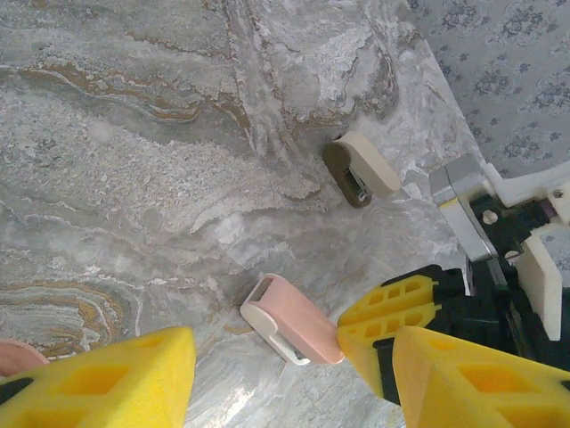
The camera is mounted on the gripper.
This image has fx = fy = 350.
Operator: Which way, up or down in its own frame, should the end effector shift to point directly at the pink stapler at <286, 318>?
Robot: down
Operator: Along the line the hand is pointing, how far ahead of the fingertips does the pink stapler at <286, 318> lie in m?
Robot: 0.086 meters
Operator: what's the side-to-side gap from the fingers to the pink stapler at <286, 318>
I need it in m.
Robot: left: 0.004 meters
